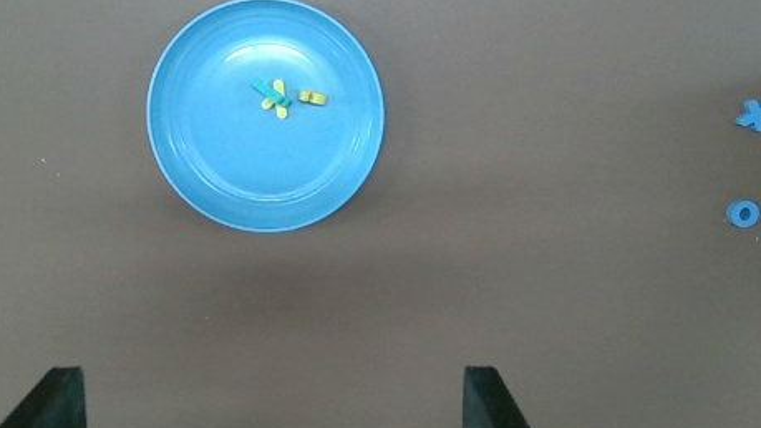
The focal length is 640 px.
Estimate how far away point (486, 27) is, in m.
0.552
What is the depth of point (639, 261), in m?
0.581
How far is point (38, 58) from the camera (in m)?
0.553
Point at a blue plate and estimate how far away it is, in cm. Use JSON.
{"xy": [266, 173], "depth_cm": 55.9}
